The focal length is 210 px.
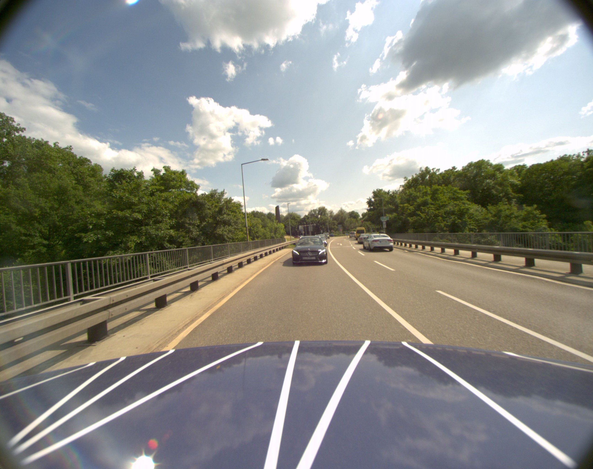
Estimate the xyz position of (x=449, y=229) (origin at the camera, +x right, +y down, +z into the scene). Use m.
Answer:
(23.30, -1.11, 32.00)

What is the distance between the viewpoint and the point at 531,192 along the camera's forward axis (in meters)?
47.8

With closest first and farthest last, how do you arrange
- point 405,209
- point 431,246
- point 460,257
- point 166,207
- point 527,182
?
point 460,257 → point 431,246 → point 166,207 → point 405,209 → point 527,182

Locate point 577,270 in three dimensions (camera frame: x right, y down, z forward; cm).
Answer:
(812, 97, 606)

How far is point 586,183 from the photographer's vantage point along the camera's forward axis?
39993mm

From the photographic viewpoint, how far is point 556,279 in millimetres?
6262

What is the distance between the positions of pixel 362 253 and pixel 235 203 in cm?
1285

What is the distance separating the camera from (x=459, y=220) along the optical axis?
3004 cm

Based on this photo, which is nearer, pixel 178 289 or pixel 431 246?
pixel 178 289

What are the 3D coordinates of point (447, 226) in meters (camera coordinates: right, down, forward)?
(24.17, -1.67, 33.62)

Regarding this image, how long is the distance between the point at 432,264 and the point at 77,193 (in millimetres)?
34849

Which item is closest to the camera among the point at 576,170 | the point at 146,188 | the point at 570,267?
the point at 570,267

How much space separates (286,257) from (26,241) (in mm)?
31646

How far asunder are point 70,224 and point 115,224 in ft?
51.4

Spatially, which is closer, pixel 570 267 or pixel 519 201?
pixel 570 267

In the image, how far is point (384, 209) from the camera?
46.0 metres

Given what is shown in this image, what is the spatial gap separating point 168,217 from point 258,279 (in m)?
14.0

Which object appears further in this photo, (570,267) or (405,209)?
(405,209)

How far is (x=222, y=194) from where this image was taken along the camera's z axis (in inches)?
916

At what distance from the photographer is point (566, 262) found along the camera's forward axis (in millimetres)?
6133

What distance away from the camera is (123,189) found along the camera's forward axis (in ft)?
50.0

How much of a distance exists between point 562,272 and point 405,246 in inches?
491

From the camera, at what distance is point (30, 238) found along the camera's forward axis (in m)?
20.5
